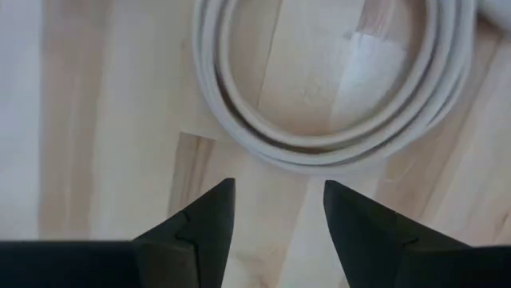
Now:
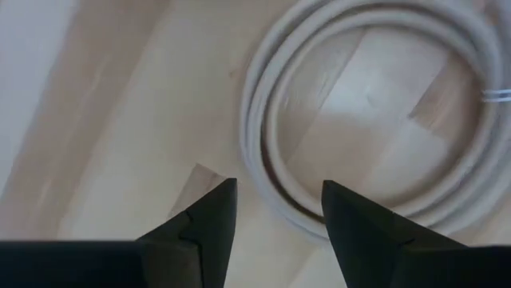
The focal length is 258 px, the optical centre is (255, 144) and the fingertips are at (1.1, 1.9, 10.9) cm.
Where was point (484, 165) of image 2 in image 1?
[439, 55]
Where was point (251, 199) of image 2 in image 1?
[231, 149]
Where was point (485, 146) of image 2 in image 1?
[434, 37]
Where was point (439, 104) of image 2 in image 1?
[382, 9]
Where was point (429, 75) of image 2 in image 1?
out of view
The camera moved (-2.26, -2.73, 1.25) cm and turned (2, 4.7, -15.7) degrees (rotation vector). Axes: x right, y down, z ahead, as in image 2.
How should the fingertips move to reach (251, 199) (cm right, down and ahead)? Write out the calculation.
Match in image 1: (231, 149)
Lens distortion: small
Without the rotation = (231, 149) rotated by (-2, -4.7, 15.7) degrees = (208, 148)
Disparity in y = 148 - 199 = -51 px
Pixels from centre = 148 - 144 = 4 px
Depth = (focal length × move down - pixels from centre × move ahead) / disparity = (258 × (-2.73) - 4 × 1.25) / (-51) = (-704.34 - 5) / (-51) = -709.34 / (-51) = 13.9 cm
Right of the camera = (x - centre x) × depth / focal length = (251 - 255) × 13.9 / 258 = -0.2 cm
Down from the camera = (y - centre y) × depth / focal length = (199 - 144) × 13.9 / 258 = 3.0 cm
Offset = (right, down, depth) - fingertips = (-0.2, 3.0, 13.9) - (1.1, 1.9, 10.9) = (-1.3, 1.1, 3.0) cm
Between the fingers? no
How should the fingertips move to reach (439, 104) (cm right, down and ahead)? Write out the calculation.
Match in image 1: (382, 9)
Lens distortion: small
Without the rotation = (382, 9) rotated by (-2, -4.7, 15.7) degrees = (384, 59)
Disparity in x = 384 - 439 = -55 px
Pixels from centre = 384 - 255 = 129 px
Depth = (focal length × move right - pixels from centre × move ahead) / disparity = (258 × (-2.26) - 129 × 1.25) / (-55) = (-583.08 - 161.25) / (-55) = -744.33 / (-55) = 13.5 cm
Right of the camera ≈ 9.8 cm
Down from the camera ≈ -2.1 cm
Offset = (right, down, depth) - fingertips = (9.8, -2.1, 13.5) - (1.1, 1.9, 10.9) = (8.7, -4.0, 2.6) cm
Between the fingers? no
